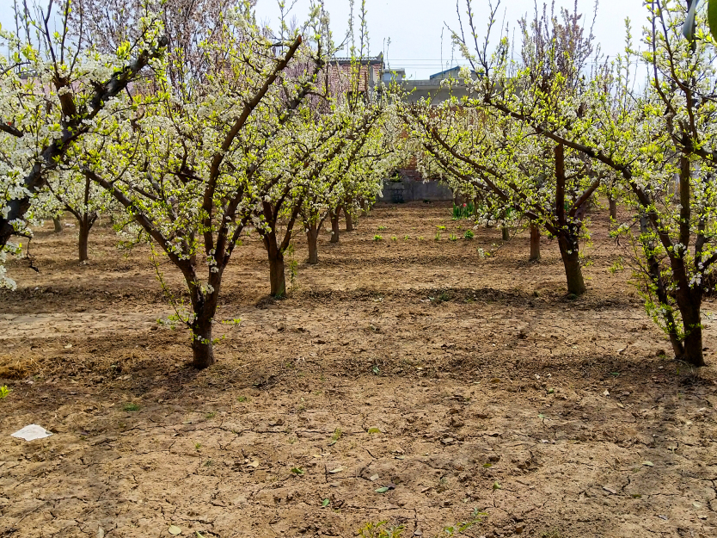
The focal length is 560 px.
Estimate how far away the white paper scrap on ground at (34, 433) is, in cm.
409.0
